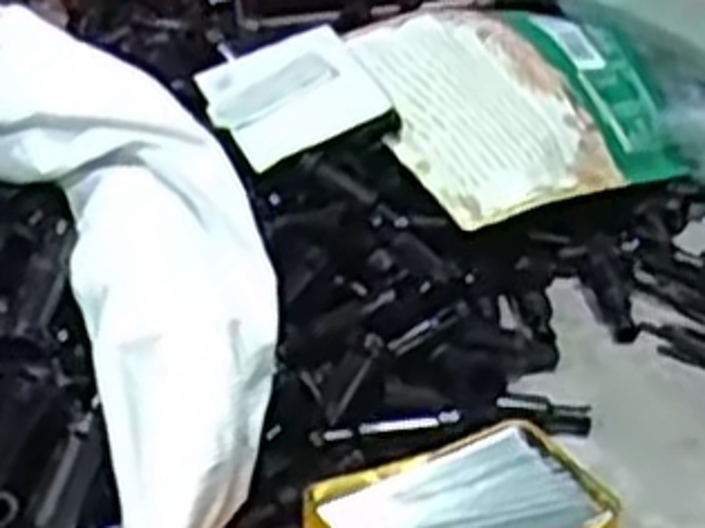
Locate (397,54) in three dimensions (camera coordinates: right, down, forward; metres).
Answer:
(0.027, -0.127, 0.942)

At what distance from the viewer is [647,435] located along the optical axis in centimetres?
76.8

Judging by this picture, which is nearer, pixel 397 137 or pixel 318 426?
pixel 318 426

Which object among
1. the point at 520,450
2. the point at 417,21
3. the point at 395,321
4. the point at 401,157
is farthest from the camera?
the point at 417,21

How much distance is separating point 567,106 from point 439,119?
10.4cm

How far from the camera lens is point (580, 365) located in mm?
827

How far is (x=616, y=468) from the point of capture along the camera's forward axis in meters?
0.741

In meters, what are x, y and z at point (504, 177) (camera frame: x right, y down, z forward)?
(0.087, -0.049, 0.879)

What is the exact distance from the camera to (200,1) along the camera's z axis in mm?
1112

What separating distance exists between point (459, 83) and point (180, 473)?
1.394 feet

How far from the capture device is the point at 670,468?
0.739m

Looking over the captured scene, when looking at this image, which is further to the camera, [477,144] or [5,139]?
[477,144]

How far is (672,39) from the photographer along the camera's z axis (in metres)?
1.030

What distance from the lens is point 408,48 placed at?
3.113 feet

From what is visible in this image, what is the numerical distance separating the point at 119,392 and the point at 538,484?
0.595 ft

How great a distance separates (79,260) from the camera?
64.3cm

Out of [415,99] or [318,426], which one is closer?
[318,426]

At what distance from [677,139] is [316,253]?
0.333m

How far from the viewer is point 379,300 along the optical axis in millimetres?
744

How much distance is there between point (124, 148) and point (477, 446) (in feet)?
0.654

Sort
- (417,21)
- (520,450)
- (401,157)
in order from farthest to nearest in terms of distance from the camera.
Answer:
(417,21) > (401,157) > (520,450)

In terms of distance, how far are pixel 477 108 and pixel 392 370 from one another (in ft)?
0.824

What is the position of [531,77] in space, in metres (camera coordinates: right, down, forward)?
(0.113, -0.118, 0.968)
